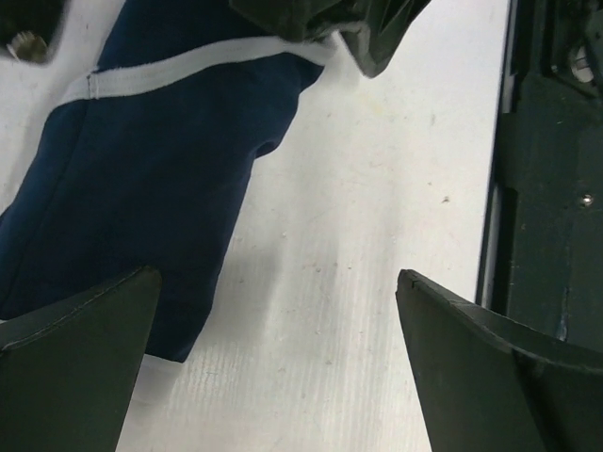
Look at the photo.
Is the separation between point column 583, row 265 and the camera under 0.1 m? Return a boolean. false
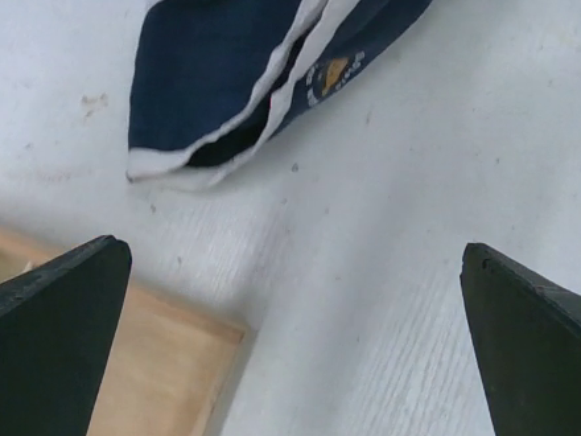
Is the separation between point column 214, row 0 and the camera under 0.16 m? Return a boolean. false
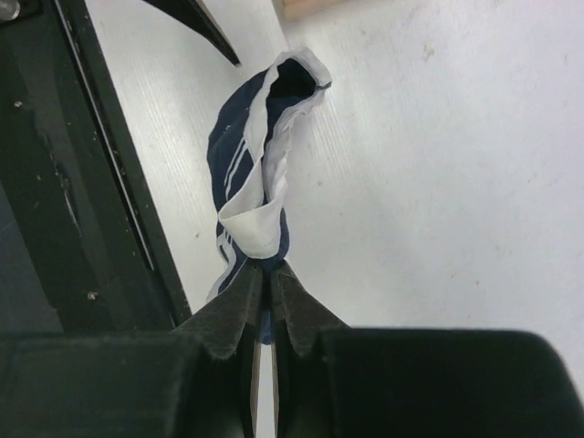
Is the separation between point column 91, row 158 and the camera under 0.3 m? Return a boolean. false
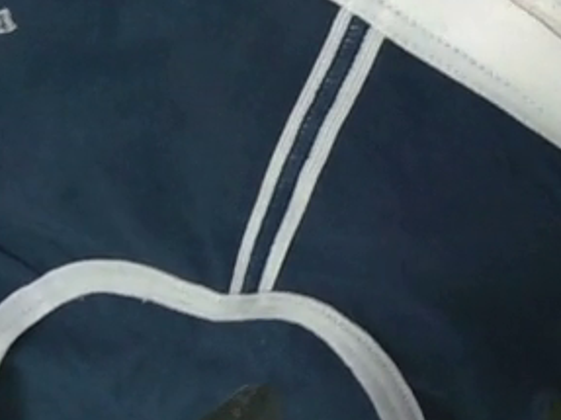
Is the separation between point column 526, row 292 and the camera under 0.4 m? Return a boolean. true
